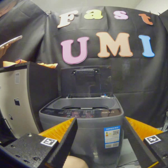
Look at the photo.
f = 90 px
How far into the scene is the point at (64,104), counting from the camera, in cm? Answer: Somewhere near 60 centimeters.
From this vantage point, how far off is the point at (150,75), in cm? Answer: Somewhere near 64 centimeters.
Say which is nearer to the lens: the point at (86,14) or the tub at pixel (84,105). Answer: The tub at pixel (84,105).
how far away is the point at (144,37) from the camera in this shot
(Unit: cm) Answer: Close to 63 centimeters.
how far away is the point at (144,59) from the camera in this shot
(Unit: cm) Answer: That's 65 centimeters.
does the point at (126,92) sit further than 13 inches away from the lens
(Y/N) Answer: Y
